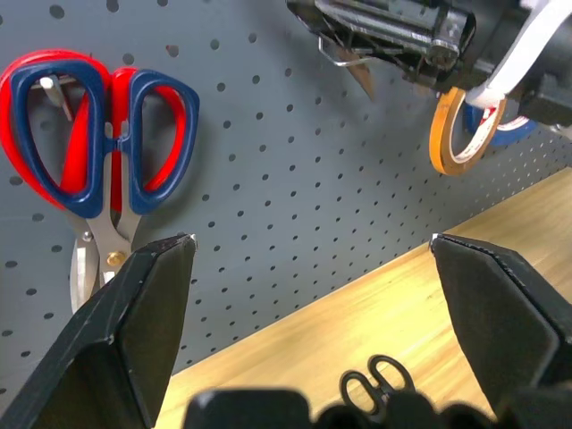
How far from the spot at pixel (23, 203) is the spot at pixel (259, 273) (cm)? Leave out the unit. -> 18.0
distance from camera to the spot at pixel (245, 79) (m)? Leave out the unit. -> 0.213
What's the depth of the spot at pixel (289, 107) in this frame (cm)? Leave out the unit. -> 23.7
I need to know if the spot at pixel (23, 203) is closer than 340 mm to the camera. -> Yes
